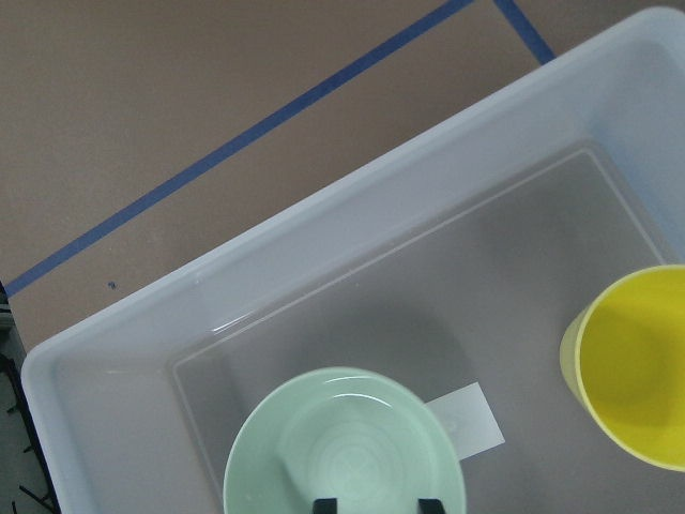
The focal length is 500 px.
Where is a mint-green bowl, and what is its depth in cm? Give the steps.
Position in the image: (344, 434)
Edges: (236, 440), (448, 440)
Size in pixels = 448 - 236 = 212 px
Physical size ≈ 11.0 cm
Depth = focal length × physical size / size in pixels = 500 × 11.0 / 212 = 25.9 cm
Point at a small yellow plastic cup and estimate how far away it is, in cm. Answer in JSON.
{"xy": [622, 356], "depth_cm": 26.1}
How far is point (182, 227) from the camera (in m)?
0.338
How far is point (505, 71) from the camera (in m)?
0.311
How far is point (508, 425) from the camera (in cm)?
27.4
